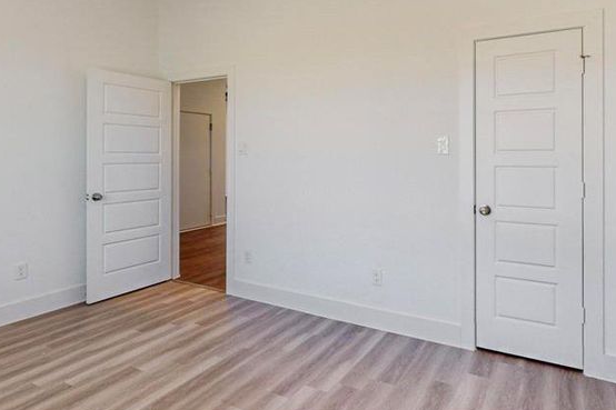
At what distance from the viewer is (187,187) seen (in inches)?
284

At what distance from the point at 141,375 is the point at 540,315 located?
98.2 inches

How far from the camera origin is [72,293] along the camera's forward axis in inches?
150

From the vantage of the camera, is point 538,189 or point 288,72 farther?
point 288,72

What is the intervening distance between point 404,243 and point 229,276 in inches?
67.3

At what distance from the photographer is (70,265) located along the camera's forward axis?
12.4 feet

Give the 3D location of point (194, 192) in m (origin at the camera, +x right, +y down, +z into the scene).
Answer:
(-1.98, -0.22, 7.40)

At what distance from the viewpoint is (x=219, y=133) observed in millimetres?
7864

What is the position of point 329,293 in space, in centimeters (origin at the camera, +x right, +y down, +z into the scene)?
(16, 71, 374)

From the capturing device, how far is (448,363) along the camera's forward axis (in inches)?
119

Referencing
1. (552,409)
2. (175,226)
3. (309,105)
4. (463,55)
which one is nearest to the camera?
(552,409)

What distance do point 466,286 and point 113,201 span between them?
9.87 feet

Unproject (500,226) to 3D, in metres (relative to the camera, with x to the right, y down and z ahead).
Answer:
(1.25, 0.12, 3.08)

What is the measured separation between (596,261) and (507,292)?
535mm

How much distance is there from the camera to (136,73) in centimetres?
417

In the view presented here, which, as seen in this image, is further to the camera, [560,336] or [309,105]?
[309,105]

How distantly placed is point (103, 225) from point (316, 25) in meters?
2.59

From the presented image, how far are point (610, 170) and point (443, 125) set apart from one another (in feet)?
3.16

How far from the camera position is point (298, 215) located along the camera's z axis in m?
3.82

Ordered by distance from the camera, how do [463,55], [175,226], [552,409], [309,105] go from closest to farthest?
1. [552,409]
2. [463,55]
3. [309,105]
4. [175,226]

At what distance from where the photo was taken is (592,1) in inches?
105

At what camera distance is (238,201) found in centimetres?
410
